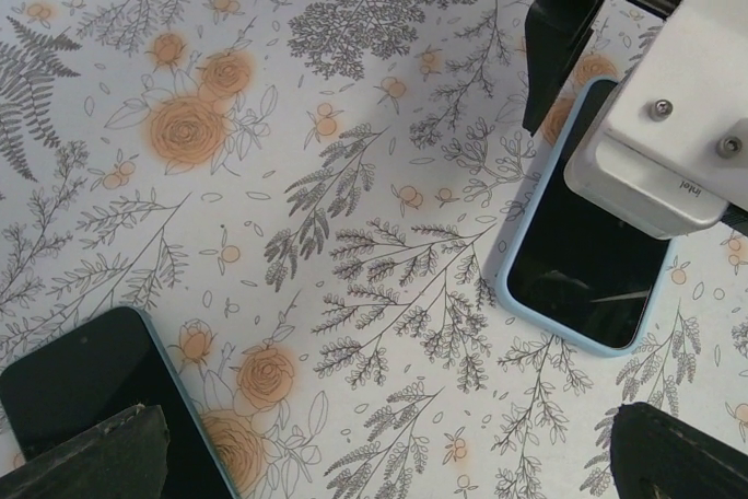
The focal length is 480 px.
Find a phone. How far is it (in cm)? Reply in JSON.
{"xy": [580, 270], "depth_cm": 24.1}
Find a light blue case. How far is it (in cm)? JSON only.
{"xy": [532, 316], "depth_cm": 23.6}
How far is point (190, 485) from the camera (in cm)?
20.8
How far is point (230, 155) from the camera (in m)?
0.259
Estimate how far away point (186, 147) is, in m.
0.260
